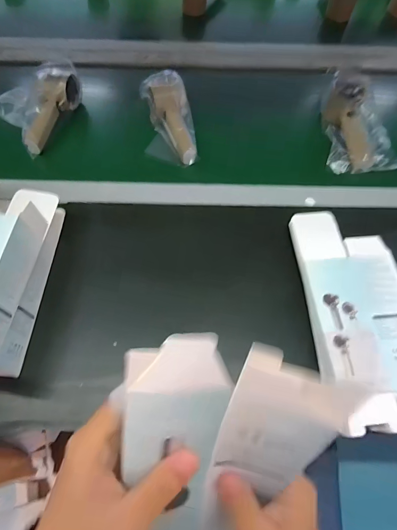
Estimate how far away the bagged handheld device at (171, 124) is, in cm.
55.9
